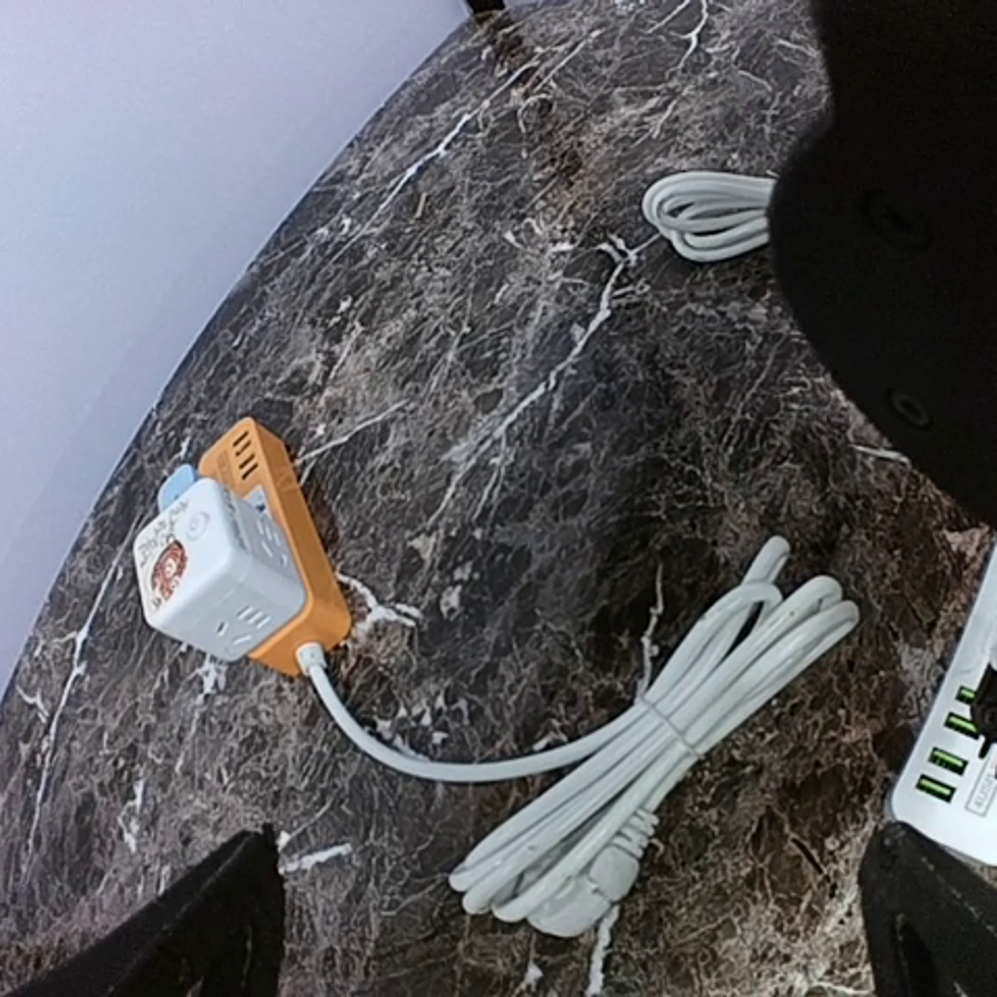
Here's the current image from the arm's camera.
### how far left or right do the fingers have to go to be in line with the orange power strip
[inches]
left: 7.2

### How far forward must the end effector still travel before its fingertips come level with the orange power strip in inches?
11.5

